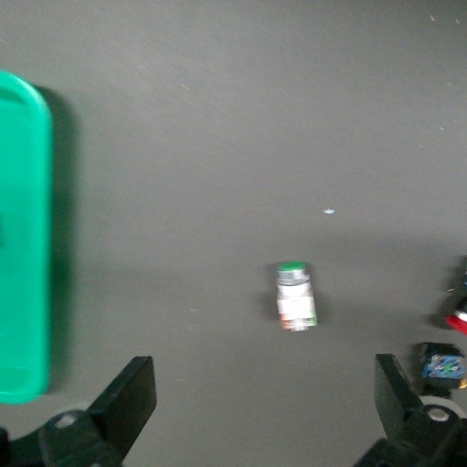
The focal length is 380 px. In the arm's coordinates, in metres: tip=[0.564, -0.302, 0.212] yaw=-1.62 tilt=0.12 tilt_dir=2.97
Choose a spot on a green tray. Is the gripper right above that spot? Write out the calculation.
Green tray: pixel (13, 121)
Where the gripper would land: (282, 253)
Error right in the picture ≈ -0.251 m
Error up in the picture ≈ 0.137 m
Picture right, in the arm's axes = (cos(yaw), sin(yaw)) = (cos(-1.62), sin(-1.62)) = (-0.049, -0.999)
Picture up, in the arm's axes = (-sin(yaw), cos(yaw)) = (0.999, -0.049)
Move = error right · picture right + error up · picture up = -0.251 · (-0.049, -0.999) + 0.137 · (0.999, -0.049) = (0.149, 0.244) m
Goal = tip + move = (0.564, -0.302) + (0.149, 0.244) = (0.713, -0.058) m
Length of the move = √(0.149² + 0.244²) = 0.286 m
Lined up (within 0.02 m)? 0.286 ≥ 0.02, so no
